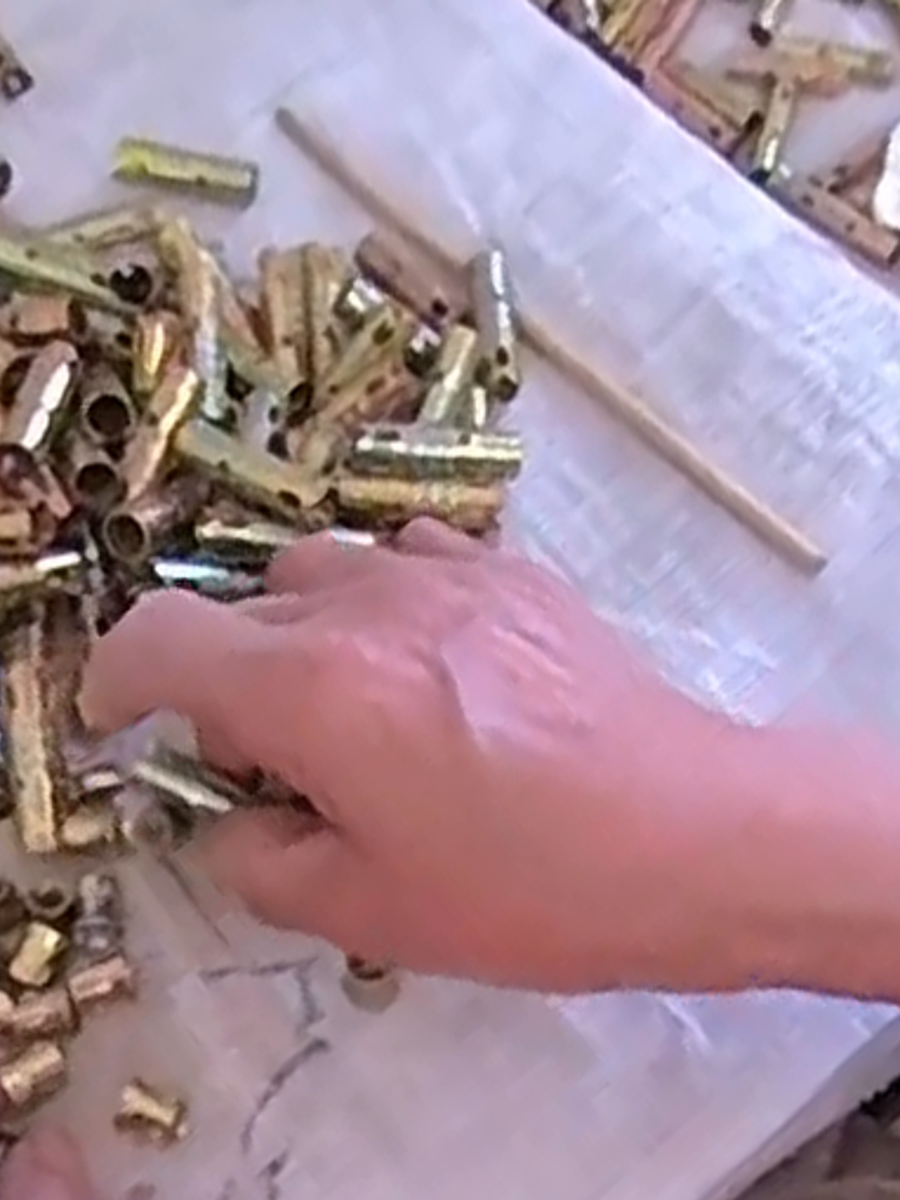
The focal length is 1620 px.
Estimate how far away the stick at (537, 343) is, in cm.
43.2
